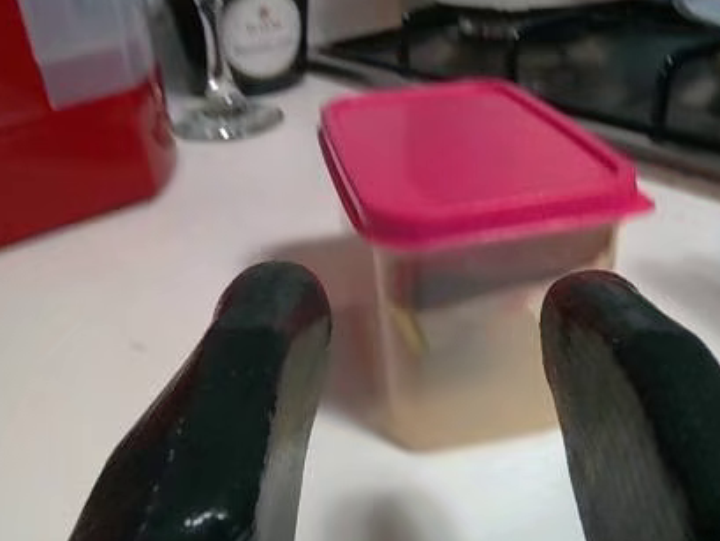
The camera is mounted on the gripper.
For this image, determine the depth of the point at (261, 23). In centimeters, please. 43.1 cm
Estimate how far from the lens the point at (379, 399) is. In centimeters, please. 19.7 cm
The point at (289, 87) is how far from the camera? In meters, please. 0.469 m
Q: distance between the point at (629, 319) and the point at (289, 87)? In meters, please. 0.413 m
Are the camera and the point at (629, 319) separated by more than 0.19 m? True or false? False
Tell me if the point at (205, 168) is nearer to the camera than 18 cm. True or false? False
